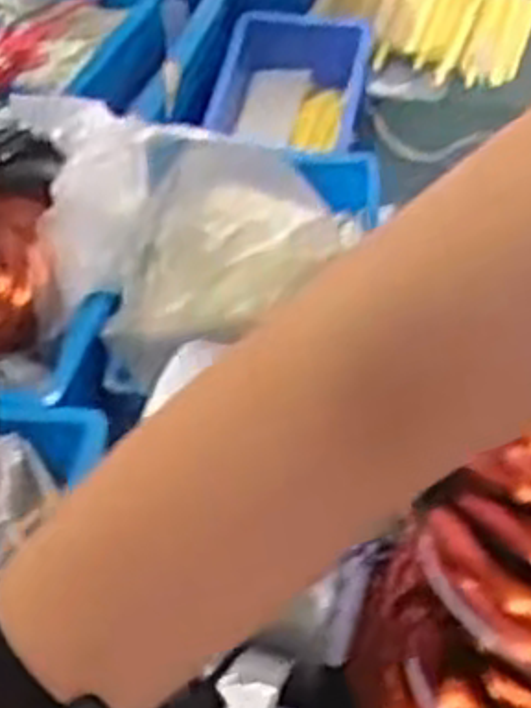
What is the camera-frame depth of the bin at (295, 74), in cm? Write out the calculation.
Edges: (214, 84), (366, 84)
Actual size across the view ~ 10.7 cm
Apparent size = 366 - 214 = 152 px
Focal length ~ 1320 px
Depth = focal length * actual size / apparent size = 1320 * 10.7 / 152 = 92.9 cm
